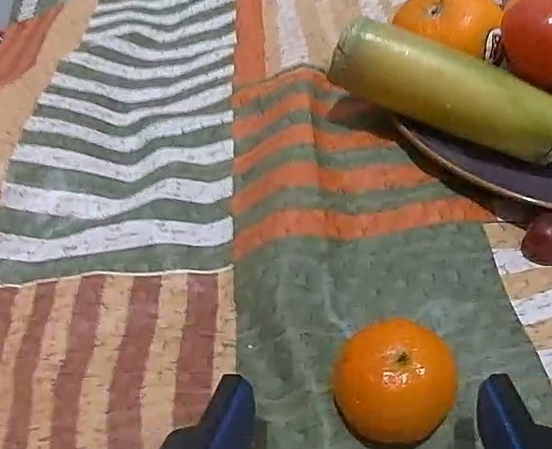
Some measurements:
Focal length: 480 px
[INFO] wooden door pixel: Not in this picture
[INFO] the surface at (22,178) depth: 21.8 cm
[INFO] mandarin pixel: (393,382)
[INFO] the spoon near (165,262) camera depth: Not found
